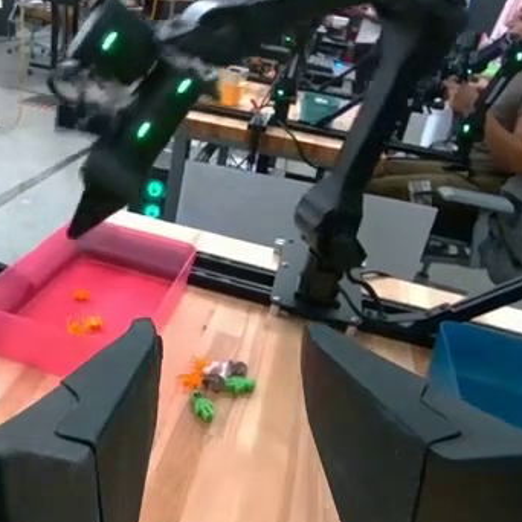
Question: How far ahead of the fingertips, along the gripper's axis, is the green toy seen at (203, 405)?
Answer: 331 mm

